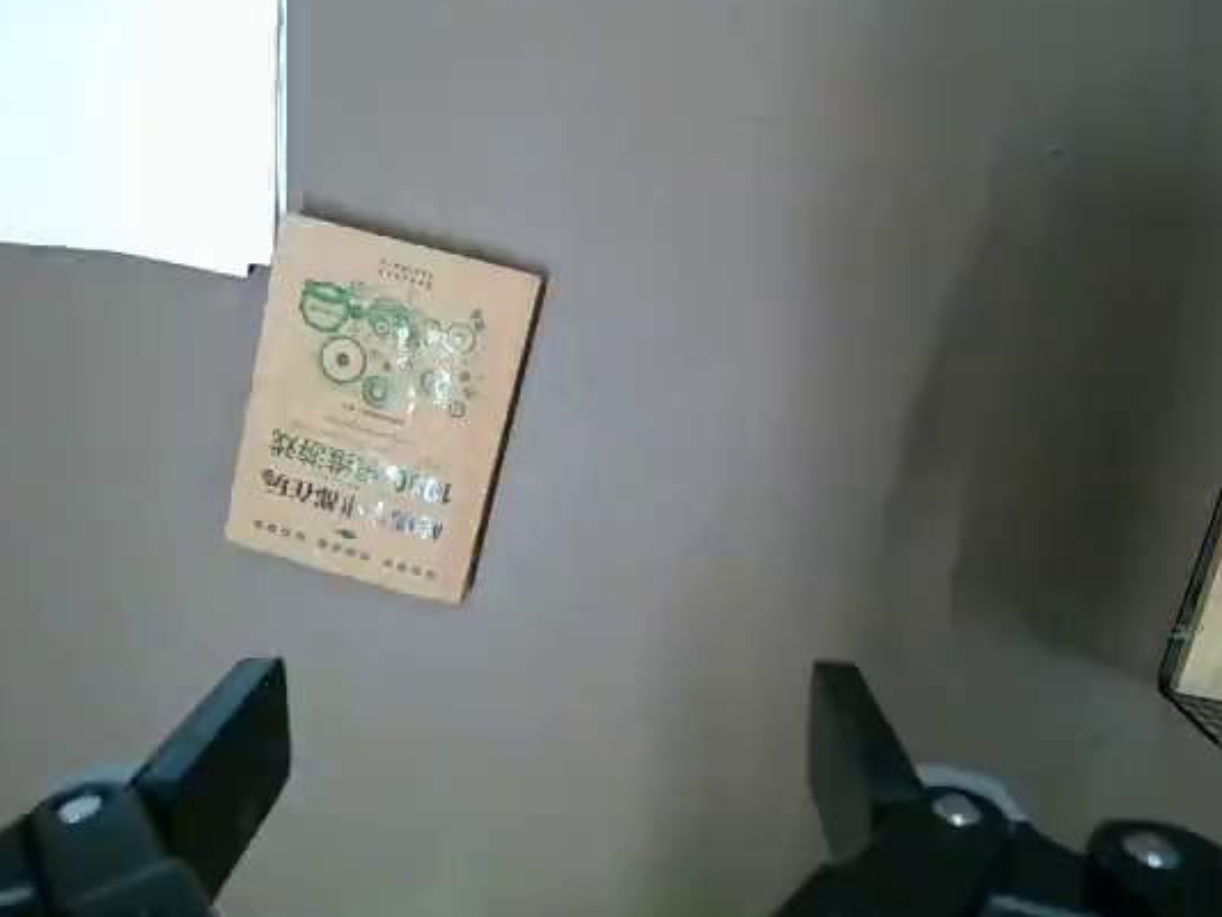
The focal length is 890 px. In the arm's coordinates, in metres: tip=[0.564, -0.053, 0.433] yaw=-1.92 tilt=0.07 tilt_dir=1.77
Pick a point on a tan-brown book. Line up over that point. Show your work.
Tan-brown book: at (393, 351)
Where the gripper would land: (638, 357)
Error right in the picture ≈ -0.160 m
Error up in the picture ≈ 0.004 m
Picture right, in the arm's axes = (cos(yaw), sin(yaw)) = (cos(-1.92), sin(-1.92)) = (-0.342, -0.940)
Picture up, in the arm's axes = (-sin(yaw), cos(yaw)) = (0.940, -0.342)
Move = error right × picture right + error up × picture up = -0.160 × (-0.342, -0.940) + 0.004 × (0.940, -0.342) = (0.058, 0.149) m
Goal = tip + move = (0.564, -0.053) + (0.058, 0.149) = (0.622, 0.096) m
Distance to move = √(0.058² + 0.149²) = 0.160 m
Already lined up (within 0.02 m)? 0.160 ≥ 0.02, so no
